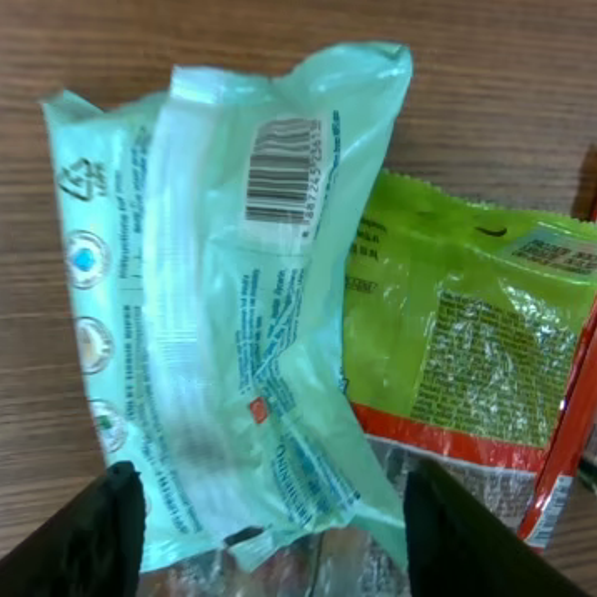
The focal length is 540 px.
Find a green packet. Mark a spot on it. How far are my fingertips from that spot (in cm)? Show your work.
Where the fingertips would meet: pixel (272, 490), depth ~ 9.5 cm
Green packet: pixel (474, 274), depth ~ 15.7 cm
Ahead = object depth - fingertip depth = 15.7 - 9.5 = 6.2 cm
Right of the fingertips ~ 5.8 cm
Down from the fingertips ~ -4.1 cm
Distance = sqrt(ahead**2 + right**2 + down**2) = sqrt(6.2**2 + 5.8**2 + (-4.1)**2) = 9.4 cm
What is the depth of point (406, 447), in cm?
15.7
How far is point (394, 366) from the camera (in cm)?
15.2
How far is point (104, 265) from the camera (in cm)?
11.7
